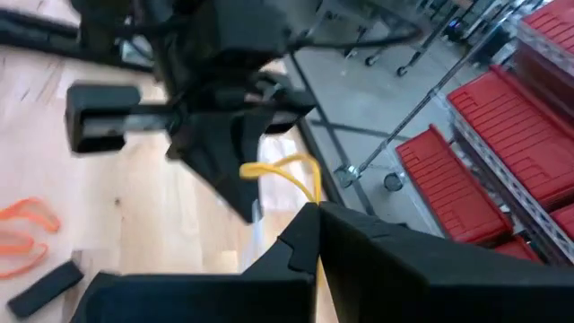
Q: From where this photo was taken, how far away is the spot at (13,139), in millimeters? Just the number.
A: 343
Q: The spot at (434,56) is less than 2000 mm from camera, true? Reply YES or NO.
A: NO
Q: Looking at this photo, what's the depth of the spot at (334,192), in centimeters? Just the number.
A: 50.9
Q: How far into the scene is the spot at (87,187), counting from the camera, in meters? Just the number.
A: 0.344
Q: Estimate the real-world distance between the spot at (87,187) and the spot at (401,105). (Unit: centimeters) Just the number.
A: 305.7
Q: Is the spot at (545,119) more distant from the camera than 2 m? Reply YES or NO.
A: NO
